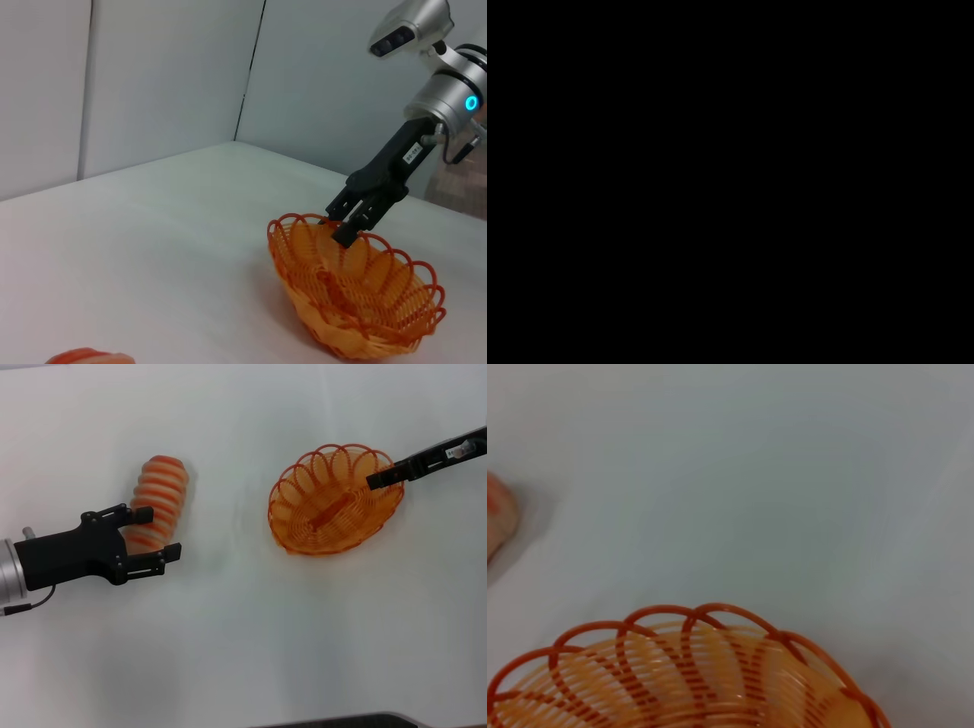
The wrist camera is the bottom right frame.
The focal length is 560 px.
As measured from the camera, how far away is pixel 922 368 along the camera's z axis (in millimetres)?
309

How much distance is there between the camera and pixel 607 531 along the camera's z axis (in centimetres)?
32.2

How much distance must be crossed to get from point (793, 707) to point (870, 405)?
0.563ft

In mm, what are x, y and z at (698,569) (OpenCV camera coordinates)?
(-16, 12, 287)

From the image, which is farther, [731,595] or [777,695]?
[731,595]

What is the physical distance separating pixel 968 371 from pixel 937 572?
0.12 meters

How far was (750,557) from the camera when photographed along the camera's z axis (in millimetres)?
280

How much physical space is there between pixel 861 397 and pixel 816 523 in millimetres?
83

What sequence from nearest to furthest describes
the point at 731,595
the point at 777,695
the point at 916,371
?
the point at 777,695 < the point at 731,595 < the point at 916,371

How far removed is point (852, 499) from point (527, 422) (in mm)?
248

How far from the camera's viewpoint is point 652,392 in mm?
375

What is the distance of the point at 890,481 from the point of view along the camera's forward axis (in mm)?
277

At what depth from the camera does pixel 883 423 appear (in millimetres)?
297

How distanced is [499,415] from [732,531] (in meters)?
0.23

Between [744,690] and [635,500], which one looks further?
[635,500]

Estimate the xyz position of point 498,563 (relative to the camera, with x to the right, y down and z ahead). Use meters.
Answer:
(-0.138, 0.011, 0.337)

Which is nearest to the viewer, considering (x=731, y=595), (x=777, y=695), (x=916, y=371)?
(x=777, y=695)

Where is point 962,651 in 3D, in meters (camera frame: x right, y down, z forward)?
(0.092, 0.042, 0.225)

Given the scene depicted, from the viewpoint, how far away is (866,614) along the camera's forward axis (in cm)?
24.5

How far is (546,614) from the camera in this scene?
0.30 metres

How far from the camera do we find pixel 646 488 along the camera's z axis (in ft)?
1.08

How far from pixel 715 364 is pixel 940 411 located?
14.9cm
